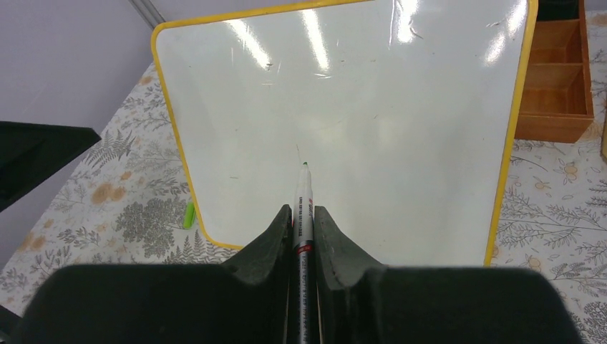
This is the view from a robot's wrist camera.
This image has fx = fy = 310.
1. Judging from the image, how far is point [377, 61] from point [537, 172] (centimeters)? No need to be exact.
27
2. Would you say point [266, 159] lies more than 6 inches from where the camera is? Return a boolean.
true
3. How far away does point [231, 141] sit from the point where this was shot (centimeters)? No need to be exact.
35
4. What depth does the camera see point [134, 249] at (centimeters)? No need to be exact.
50
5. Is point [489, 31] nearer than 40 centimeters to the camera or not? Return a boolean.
true
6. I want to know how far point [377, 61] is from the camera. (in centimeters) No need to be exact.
26
